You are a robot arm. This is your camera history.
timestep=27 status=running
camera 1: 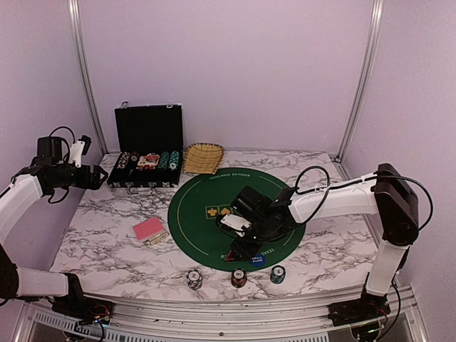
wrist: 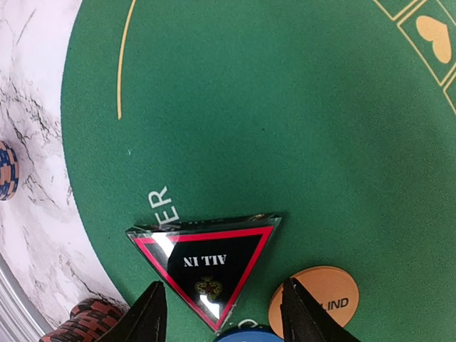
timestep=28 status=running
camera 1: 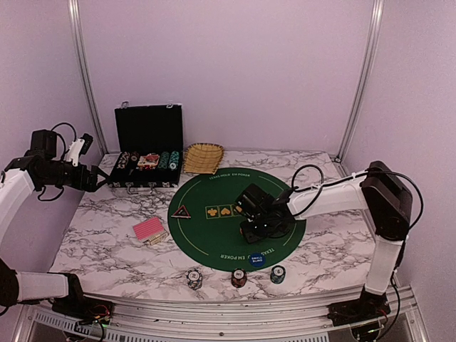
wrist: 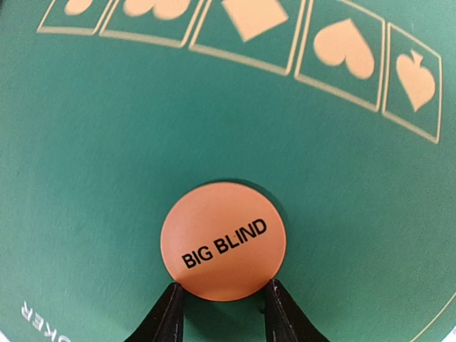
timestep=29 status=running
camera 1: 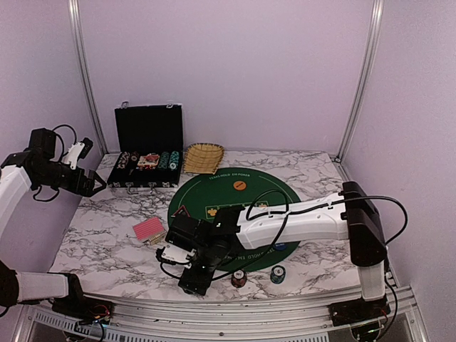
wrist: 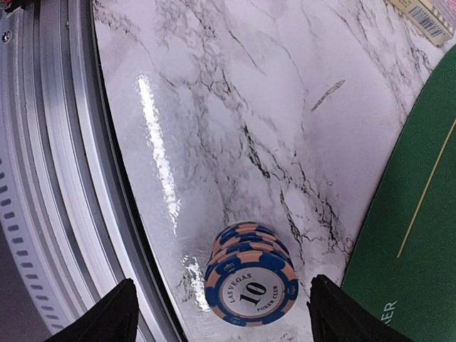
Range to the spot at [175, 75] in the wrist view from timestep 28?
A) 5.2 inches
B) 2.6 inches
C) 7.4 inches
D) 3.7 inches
D
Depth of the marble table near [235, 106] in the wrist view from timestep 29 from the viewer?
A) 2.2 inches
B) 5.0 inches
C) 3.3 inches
B
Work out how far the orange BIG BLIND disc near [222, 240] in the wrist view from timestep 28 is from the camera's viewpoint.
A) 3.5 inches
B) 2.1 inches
A
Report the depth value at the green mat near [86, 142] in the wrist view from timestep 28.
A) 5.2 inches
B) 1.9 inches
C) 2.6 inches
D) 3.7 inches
D
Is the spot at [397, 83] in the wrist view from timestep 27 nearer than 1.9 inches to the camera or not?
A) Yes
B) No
B
